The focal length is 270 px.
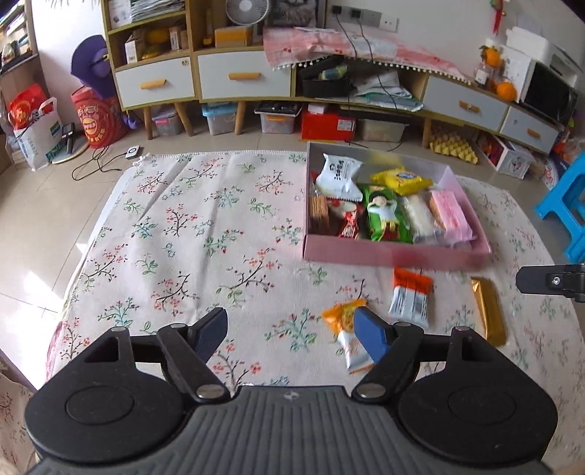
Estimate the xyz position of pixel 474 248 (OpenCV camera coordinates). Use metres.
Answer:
(0.259, 0.000, 0.320)

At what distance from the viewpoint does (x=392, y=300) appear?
0.910 feet

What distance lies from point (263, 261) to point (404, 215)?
0.592ft

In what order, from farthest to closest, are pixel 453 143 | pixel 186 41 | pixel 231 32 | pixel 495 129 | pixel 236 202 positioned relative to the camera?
pixel 453 143 > pixel 495 129 > pixel 186 41 > pixel 231 32 > pixel 236 202

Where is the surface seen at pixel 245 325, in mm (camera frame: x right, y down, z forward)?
(-44, 77, 263)

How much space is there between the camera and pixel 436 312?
0.28 metres

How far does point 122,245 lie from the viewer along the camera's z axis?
317 millimetres

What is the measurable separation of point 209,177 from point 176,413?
398mm

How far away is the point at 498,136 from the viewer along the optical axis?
1032mm

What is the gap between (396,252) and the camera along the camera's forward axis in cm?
28.9

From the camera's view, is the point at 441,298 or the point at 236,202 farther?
the point at 236,202

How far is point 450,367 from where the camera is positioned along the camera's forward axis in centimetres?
6.3

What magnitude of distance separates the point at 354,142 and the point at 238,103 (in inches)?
20.77

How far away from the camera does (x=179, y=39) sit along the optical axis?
0.83 m

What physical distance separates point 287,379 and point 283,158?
34.0cm

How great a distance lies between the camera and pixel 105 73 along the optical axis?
0.81 meters

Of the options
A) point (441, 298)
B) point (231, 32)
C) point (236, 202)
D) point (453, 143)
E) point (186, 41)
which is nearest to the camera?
point (441, 298)

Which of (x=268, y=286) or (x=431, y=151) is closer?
(x=268, y=286)

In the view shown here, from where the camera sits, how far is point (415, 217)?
1.033ft

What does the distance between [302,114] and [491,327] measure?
1.03m

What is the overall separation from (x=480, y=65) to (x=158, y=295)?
4.635ft

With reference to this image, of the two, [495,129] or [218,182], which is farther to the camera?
[495,129]

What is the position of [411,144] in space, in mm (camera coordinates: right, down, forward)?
(572, -490, 1126)
